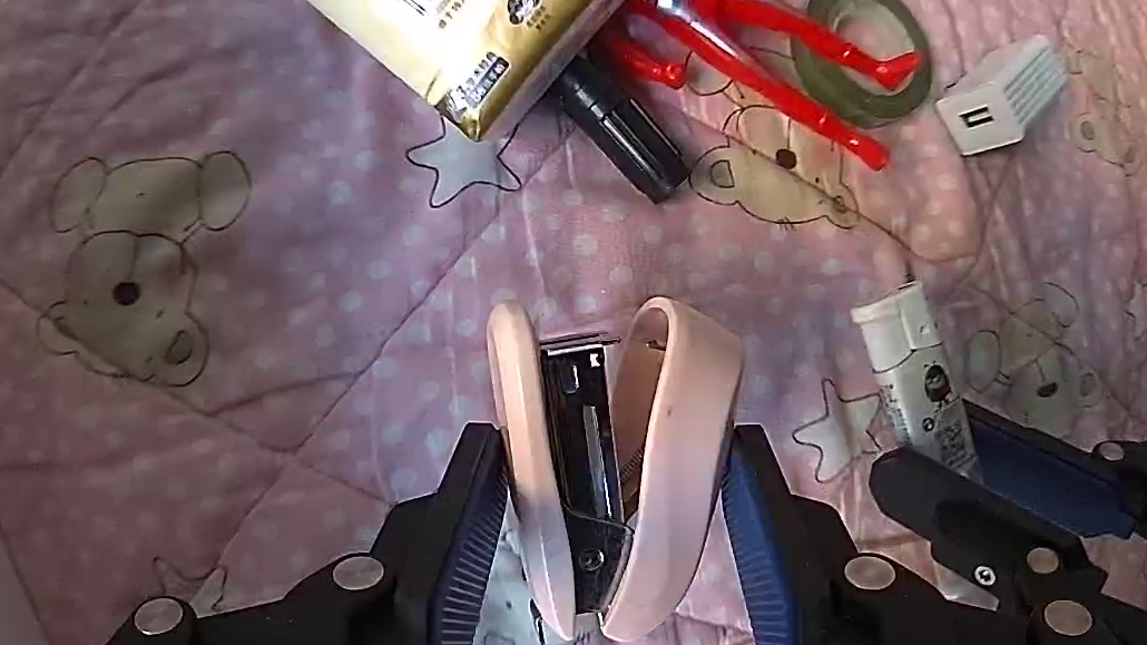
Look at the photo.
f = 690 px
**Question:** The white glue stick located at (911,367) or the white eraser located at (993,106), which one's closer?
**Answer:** Going with the white glue stick.

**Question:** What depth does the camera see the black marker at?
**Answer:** Roughly 7 inches.

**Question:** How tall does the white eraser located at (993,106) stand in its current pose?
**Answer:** It's 1 inch tall.

